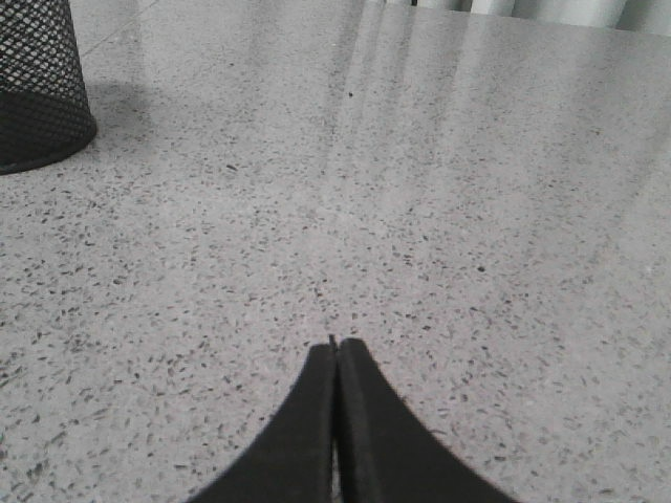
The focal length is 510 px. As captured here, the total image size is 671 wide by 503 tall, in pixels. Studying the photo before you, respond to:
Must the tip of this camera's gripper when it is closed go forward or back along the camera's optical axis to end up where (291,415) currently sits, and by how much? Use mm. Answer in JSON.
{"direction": "back", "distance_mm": 35}

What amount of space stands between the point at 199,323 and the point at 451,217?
4.89 inches

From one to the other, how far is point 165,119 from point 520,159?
200mm

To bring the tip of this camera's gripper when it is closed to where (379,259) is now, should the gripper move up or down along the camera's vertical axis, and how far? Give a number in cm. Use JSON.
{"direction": "up", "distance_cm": 2.4}

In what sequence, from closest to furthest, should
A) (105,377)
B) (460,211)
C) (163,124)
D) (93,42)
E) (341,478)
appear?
(341,478) → (105,377) → (460,211) → (163,124) → (93,42)

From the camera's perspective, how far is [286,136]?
285 millimetres

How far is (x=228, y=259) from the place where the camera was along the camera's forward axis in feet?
0.652

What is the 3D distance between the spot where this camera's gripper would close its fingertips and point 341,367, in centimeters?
2.0

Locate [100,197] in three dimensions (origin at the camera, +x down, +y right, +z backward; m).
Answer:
(-0.019, -0.103, -0.222)

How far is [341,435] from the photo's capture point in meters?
0.090

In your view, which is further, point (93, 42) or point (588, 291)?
point (93, 42)

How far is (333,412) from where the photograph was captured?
0.281 feet

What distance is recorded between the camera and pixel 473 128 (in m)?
0.318

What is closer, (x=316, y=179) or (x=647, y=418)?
(x=647, y=418)

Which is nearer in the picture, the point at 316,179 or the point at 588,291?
the point at 588,291

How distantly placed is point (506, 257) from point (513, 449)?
90 mm

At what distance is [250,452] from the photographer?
7.3 centimetres

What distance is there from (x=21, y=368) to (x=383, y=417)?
0.123m

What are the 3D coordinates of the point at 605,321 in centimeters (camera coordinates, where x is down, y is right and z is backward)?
(3.0, 9.9, -19.3)

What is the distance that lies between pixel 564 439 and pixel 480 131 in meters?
0.207

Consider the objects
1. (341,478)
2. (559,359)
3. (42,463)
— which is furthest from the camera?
(559,359)

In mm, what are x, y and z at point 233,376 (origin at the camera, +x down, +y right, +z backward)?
(41, -32, -157)

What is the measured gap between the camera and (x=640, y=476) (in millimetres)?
144

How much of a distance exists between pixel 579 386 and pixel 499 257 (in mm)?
65

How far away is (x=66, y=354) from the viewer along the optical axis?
6.19 inches

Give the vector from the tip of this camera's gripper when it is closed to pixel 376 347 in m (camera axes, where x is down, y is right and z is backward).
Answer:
(0.004, 0.012, -0.054)

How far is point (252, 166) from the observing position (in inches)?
10.09
